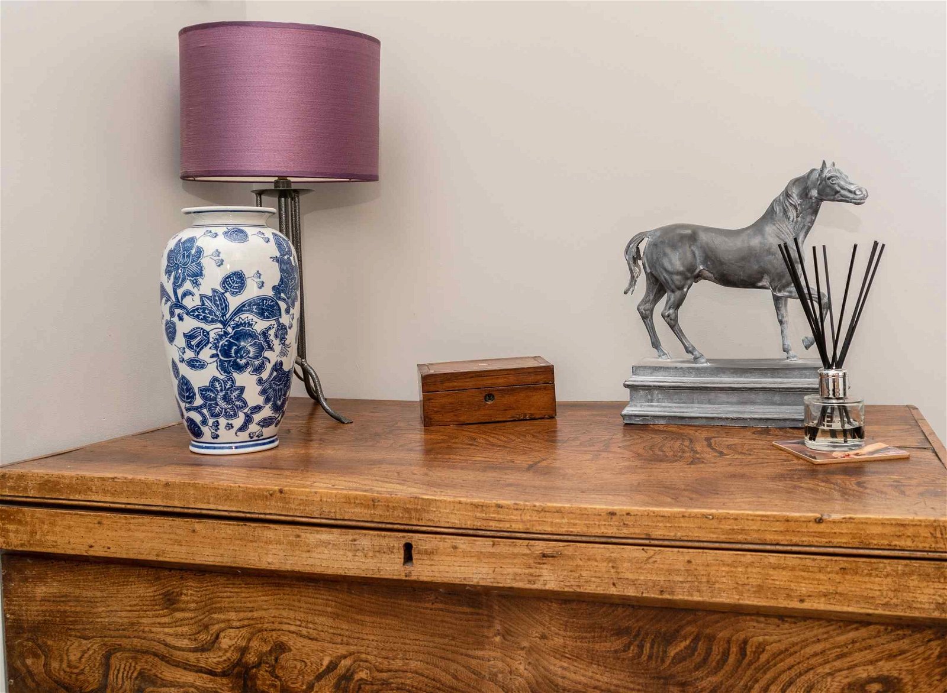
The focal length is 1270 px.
Q1. Check whether the blue and white porcelain vase at <229, 327> measures more than 0.3 metres from side to side.
A1. no

Q2. how long is the metal horse statue at <733, 253>
Round it.
A2. Looks like 0.3 metres.

Q3. what length is the blue and white porcelain vase at <229, 327>
Round it.
A3. I'd say 0.3 metres.

Q4. Longest dimension, the wooden box lid at <485, 373> vs the table lamp at <280, 118>: which is greater?
A4. my pick is the table lamp

